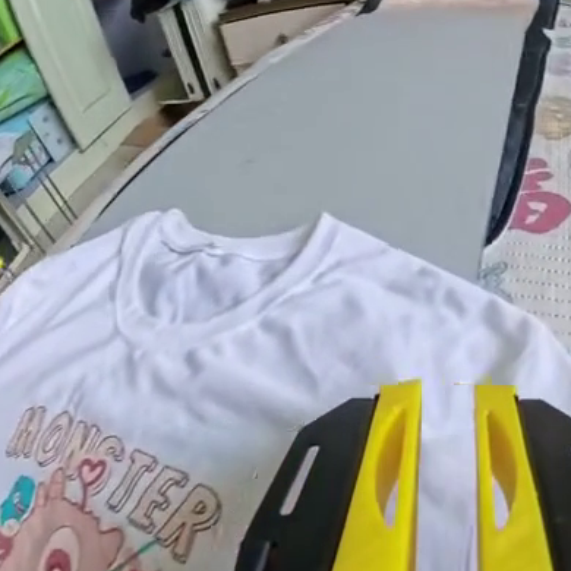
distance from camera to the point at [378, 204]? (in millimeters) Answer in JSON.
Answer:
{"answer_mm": 362}
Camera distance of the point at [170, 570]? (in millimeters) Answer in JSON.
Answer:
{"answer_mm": 199}
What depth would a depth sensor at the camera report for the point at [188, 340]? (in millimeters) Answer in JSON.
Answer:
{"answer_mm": 310}
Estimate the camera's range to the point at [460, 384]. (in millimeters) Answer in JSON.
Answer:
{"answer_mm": 208}
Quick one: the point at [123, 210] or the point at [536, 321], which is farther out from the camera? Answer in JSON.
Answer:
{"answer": "point at [123, 210]"}
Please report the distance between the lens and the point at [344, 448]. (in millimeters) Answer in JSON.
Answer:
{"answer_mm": 89}
